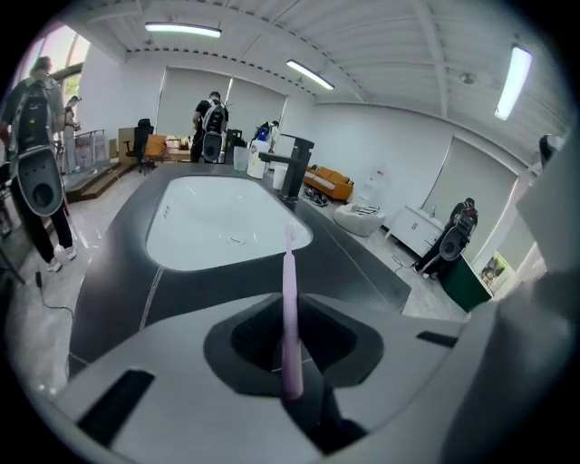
Input: Which one is more in the foreground, the spot at pixel (344, 190) or the spot at pixel (387, 301)?
1) the spot at pixel (387, 301)
2) the spot at pixel (344, 190)
Output: 1
Input: Need depth of the spot at pixel (234, 144) from the camera.
1) 5.80 m
2) 3.03 m
Output: 2
Input: Give me the range from the camera to the spot at pixel (398, 244).
1) 1.27 m
2) 2.31 m
Output: 2
Input: Depth-wise, which is further back, the spot at pixel (172, 156) or the spot at pixel (372, 145)?
1) the spot at pixel (372, 145)
2) the spot at pixel (172, 156)
Output: 1
Input: Roughly how far is the spot at pixel (385, 149) from the spot at pixel (344, 190) in the actual scene?
1) 2.25 m
2) 1.40 m
3) 5.85 m
4) 3.63 m
Output: 2
Input: Work out how far the spot at pixel (385, 149) is from the camera's viewpoint.
1) 2.49 m
2) 4.64 m
Output: 1
Input: Tell me the distance between the spot at pixel (372, 145) and the spot at pixel (398, 244).
1) 16.05 m
2) 8.48 m
3) 2.37 m
4) 4.48 m
Output: 3
